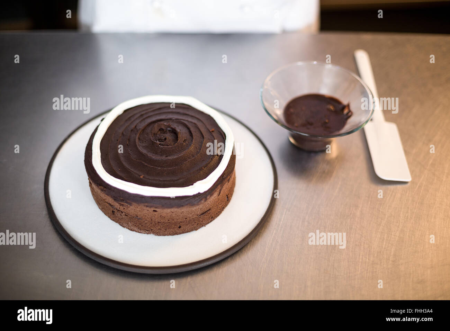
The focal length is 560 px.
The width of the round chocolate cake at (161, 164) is 178 mm.
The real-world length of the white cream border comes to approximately 166 mm.
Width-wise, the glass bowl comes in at 165 mm.
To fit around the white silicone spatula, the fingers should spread 46 mm.
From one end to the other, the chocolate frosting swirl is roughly 150 mm.
